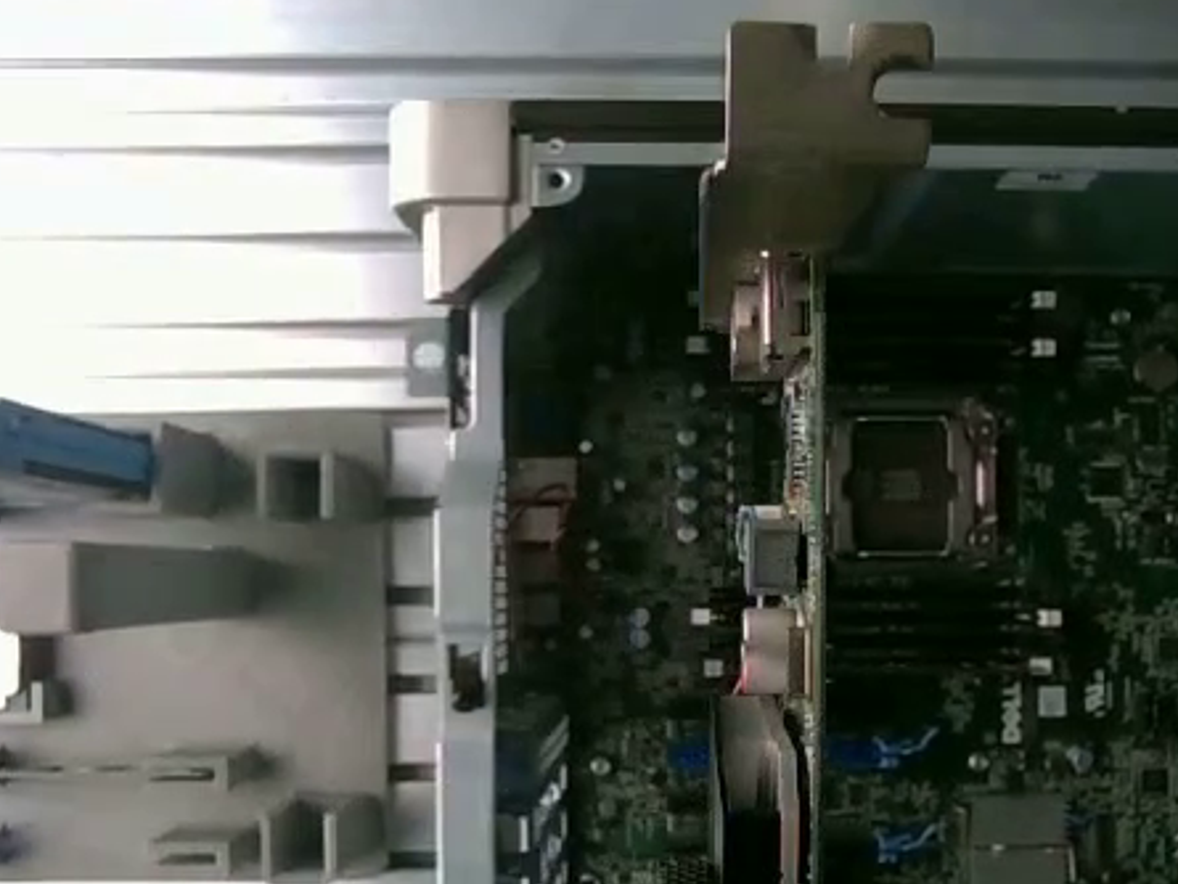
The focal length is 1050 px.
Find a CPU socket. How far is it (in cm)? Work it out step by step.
Position in the image: (911, 472)
Endpoints: (913, 403), (913, 557)
Size in pixels = 557 - 403 = 154 px
Actual size ≈ 6.7 cm
Depth = focal length * actual size / size in pixels = 1050 * 6.7 / 154 = 45.7 cm
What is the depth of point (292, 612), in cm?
46.3
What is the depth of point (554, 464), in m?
0.42
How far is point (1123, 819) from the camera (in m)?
0.46
